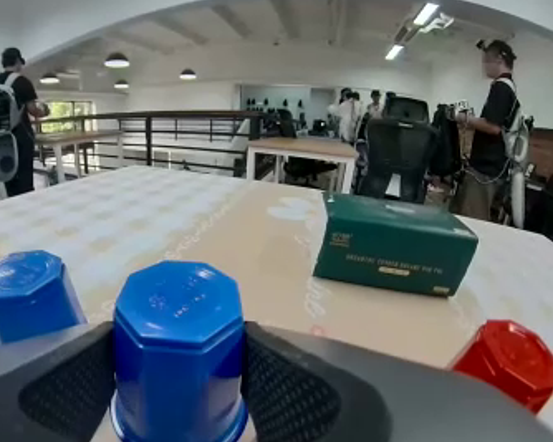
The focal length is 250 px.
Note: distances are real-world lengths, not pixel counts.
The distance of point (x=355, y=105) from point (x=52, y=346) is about 3934 mm.
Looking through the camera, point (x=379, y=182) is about 1883 mm away.
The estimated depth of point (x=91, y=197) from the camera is 381 mm.
